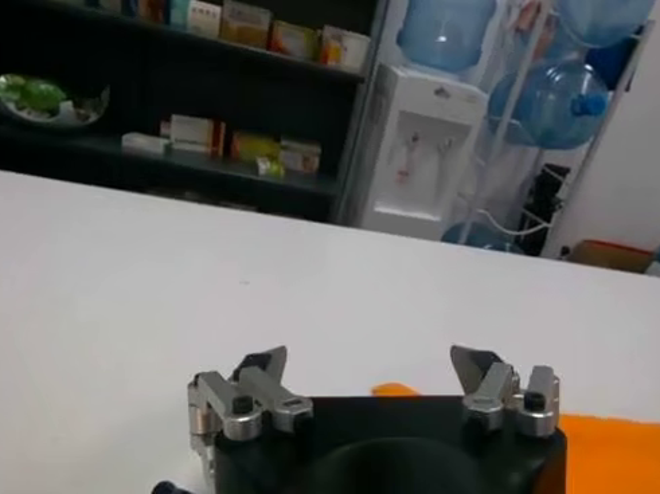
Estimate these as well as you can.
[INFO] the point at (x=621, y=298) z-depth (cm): 42
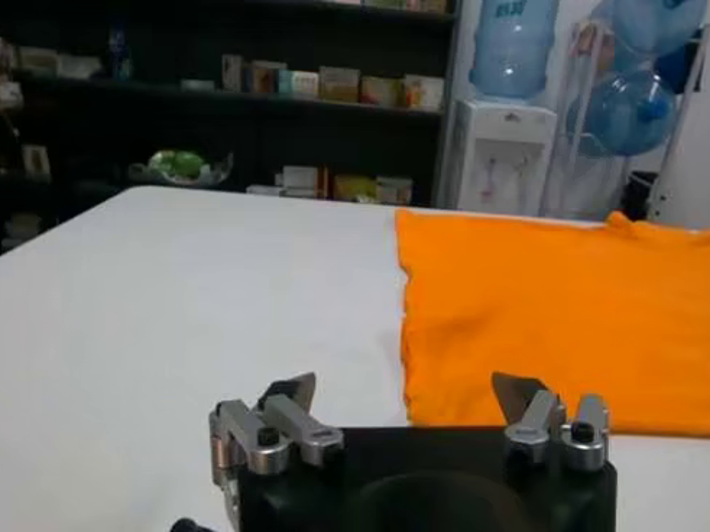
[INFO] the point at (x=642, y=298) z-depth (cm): 47
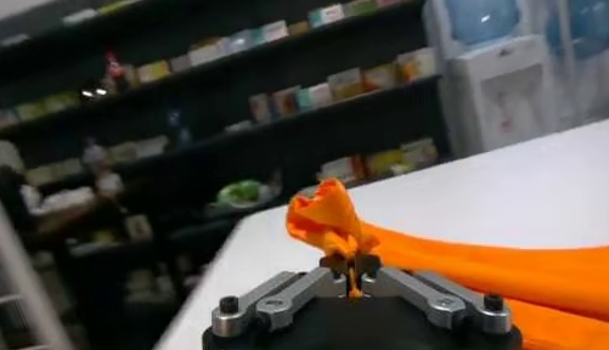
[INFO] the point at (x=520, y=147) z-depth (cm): 58
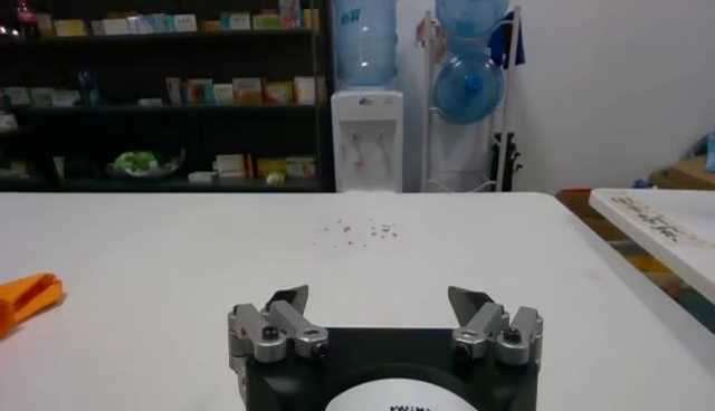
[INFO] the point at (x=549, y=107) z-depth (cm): 178
